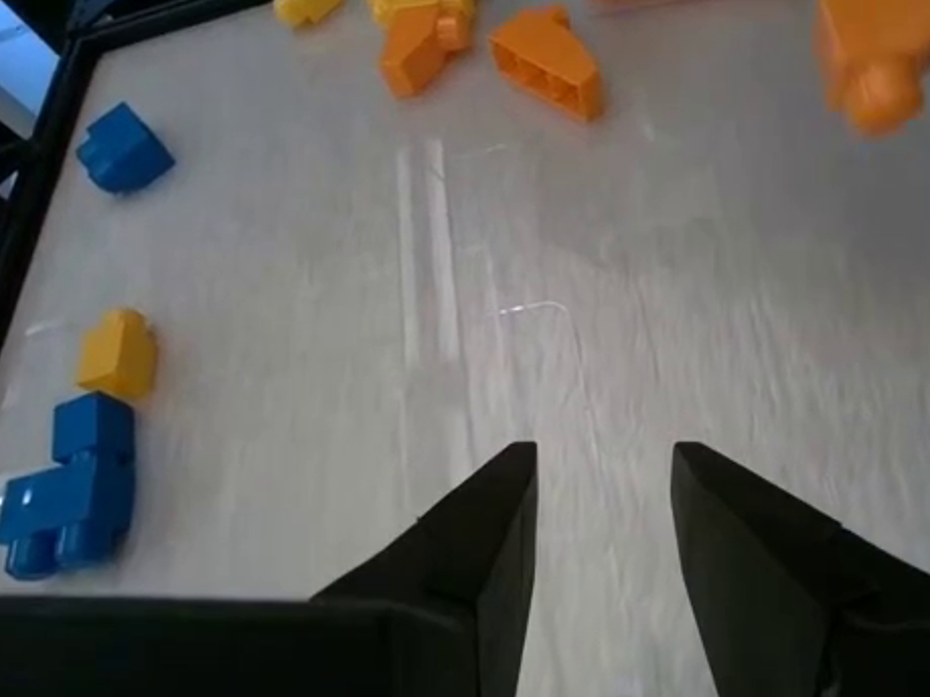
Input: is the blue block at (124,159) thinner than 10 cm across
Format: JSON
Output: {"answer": true}
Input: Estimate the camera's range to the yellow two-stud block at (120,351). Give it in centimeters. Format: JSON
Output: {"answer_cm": 42}
